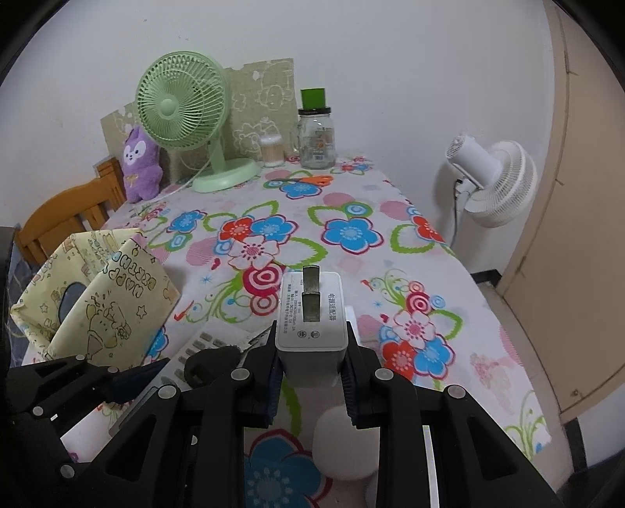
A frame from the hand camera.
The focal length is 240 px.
depth to the point at x=121, y=159 (centimeters) = 50.6
estimated depth of the point at x=268, y=269 (centimeters) = 27.1
closer to camera (the point at x=479, y=345 vs the point at x=179, y=204) = point at x=479, y=345
estimated depth of the point at x=447, y=207 (centimeters) = 75.6
range offset the point at x=293, y=201 behind the point at x=293, y=449 (centimeters) = 26.0
real distance the point at x=293, y=449 to the point at x=479, y=345 (centimeters) = 18.1
